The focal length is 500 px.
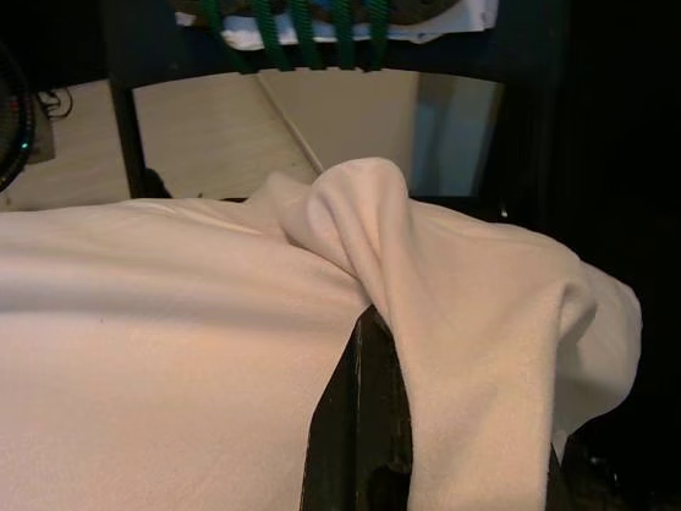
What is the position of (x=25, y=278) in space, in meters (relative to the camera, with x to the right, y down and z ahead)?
(-0.076, 0.005, 0.122)

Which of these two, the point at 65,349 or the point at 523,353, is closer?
the point at 523,353

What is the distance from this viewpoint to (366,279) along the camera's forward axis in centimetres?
10.1

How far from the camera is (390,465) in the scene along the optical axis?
2.59 inches

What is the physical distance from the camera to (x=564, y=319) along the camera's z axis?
8.8cm

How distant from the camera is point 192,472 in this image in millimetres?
94

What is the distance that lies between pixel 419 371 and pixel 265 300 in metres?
0.06

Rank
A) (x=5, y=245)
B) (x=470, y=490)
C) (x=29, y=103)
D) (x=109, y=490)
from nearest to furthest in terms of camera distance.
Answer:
(x=470, y=490) → (x=109, y=490) → (x=5, y=245) → (x=29, y=103)

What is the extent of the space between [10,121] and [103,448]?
34.52 inches

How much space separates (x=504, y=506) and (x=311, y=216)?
0.276ft

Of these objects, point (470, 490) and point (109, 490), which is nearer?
point (470, 490)

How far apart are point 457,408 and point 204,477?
5.2 centimetres

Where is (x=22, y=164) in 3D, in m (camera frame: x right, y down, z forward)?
(-0.521, -0.150, 0.828)

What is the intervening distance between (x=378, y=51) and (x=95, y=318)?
0.37 metres

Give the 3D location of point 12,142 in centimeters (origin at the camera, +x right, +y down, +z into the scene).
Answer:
(-52.6, -18.2, 81.0)

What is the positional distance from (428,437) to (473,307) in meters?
0.03

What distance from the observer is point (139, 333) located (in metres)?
0.12

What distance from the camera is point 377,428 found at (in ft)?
0.23

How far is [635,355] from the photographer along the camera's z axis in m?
0.14

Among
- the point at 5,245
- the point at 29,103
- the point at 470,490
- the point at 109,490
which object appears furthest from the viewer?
the point at 29,103

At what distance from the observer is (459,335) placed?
8.0 cm

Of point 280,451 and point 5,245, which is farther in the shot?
point 5,245

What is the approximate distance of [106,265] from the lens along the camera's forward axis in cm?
12.5
